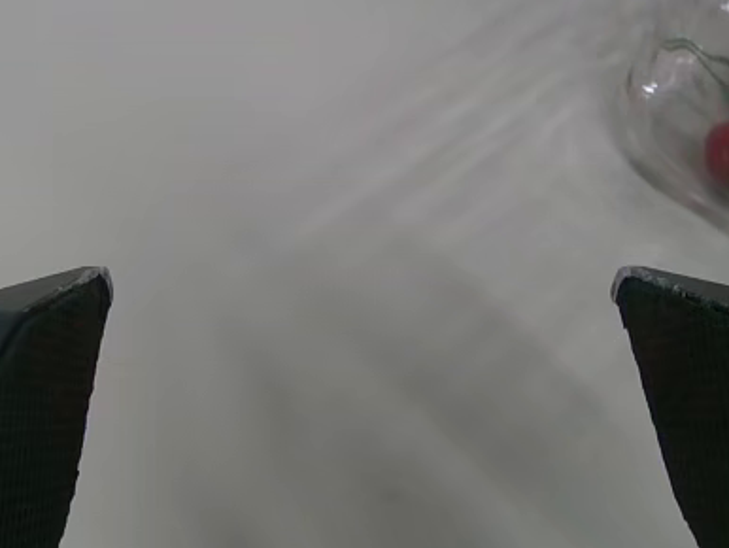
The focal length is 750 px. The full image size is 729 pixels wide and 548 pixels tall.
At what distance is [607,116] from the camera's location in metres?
0.263

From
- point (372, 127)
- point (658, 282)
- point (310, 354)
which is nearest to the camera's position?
point (658, 282)

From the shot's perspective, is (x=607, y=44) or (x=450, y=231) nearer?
(x=450, y=231)

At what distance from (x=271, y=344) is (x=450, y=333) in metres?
0.050

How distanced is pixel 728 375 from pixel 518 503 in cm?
10.9

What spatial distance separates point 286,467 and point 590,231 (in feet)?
0.401

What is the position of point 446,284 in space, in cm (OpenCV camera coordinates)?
(2.3, 0.3, 21.6)

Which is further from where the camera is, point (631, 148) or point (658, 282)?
point (631, 148)

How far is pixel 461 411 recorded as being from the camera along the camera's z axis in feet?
0.638

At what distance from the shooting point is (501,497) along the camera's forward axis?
18.1cm

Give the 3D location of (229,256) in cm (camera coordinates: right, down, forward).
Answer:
(-3.8, -0.5, 20.7)

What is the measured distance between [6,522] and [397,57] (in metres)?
0.226

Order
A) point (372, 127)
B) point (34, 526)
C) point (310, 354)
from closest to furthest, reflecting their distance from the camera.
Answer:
1. point (34, 526)
2. point (310, 354)
3. point (372, 127)

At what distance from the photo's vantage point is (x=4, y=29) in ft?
0.794

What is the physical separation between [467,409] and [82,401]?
0.125 metres

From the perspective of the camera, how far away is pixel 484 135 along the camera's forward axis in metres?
0.250

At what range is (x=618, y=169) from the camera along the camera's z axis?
25.2 centimetres

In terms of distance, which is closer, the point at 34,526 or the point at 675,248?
the point at 34,526

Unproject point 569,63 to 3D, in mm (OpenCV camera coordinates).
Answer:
(75, -77, 275)

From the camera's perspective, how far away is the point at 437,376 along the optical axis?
0.199 m

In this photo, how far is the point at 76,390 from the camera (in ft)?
0.280

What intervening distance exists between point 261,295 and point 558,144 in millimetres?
116

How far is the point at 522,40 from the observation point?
27.8 cm
